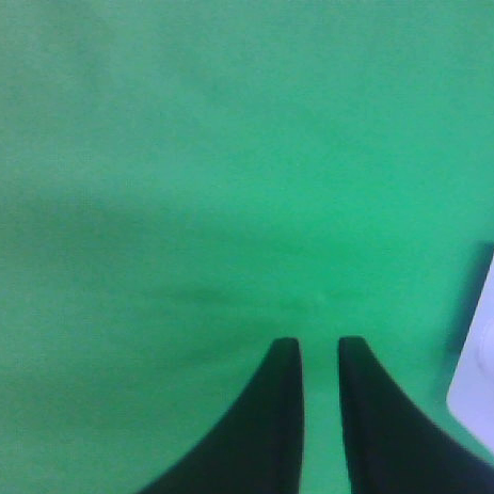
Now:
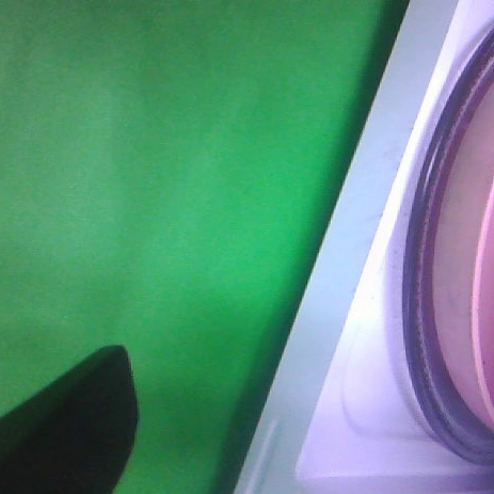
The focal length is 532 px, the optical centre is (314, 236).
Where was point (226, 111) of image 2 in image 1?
out of view
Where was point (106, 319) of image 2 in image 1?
[469, 43]
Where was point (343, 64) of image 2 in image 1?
out of view
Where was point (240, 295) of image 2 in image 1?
out of view
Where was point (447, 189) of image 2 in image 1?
out of view
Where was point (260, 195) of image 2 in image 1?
out of view
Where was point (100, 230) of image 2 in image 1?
out of view
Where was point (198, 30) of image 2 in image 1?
out of view
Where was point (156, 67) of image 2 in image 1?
out of view
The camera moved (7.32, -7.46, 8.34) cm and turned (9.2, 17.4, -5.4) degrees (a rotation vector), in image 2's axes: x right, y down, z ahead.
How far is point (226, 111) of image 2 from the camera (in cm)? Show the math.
In image 1: out of view, so can't triangulate
Depth by eye ≈ 21.0 cm
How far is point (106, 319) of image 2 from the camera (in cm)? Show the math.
In image 1: (469, 43)
Lens distortion: small
Without the rotation = (469, 43) rotated by (-9.2, -17.4, 5.4) degrees = (312, 148)
Shift in x = 312 - 106 = 206 px
Pixels from centre = 312 - 314 = -2 px
Depth = (focal length * move right - pixels from centre * move ahead) / shift = (532 * 7.32 - (-2) * 8.34) / 206 = (3894.24 - (-16.68)) / 206 = 3910.92 / 206 = 19.0 cm
